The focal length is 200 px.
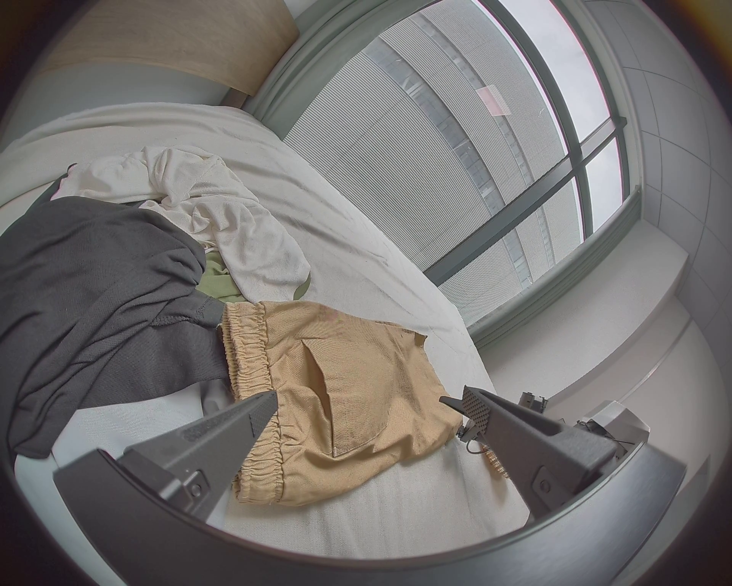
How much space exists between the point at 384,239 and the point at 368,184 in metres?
0.38

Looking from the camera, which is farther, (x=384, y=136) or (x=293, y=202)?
(x=384, y=136)

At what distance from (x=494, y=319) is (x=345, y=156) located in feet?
5.70

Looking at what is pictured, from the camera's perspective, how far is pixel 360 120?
2.788 ft

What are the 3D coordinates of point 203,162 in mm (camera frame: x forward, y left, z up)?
(176, 205, 166)

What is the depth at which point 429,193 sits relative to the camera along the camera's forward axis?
1128mm

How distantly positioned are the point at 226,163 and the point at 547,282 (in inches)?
86.41

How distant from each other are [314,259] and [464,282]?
1412 mm

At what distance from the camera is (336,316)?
0.879 ft

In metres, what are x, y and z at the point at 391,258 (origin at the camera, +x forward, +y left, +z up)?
(0.859, -0.115, 0.153)

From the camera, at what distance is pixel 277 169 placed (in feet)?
1.63

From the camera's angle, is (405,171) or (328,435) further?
(405,171)

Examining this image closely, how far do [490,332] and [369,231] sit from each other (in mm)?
1575

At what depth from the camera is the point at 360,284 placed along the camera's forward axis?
464mm

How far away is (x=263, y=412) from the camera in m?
0.08

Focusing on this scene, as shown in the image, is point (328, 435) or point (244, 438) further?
point (328, 435)

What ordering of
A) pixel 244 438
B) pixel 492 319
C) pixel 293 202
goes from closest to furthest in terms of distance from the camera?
pixel 244 438 → pixel 293 202 → pixel 492 319

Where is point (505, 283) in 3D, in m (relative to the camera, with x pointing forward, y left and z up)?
(1.514, -1.235, 0.085)

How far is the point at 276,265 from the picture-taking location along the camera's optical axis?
0.833 ft

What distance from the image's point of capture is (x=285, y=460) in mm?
106

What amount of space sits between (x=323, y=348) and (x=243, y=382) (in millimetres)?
99

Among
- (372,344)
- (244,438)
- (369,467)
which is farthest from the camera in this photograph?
(372,344)

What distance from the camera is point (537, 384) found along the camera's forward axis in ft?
4.37
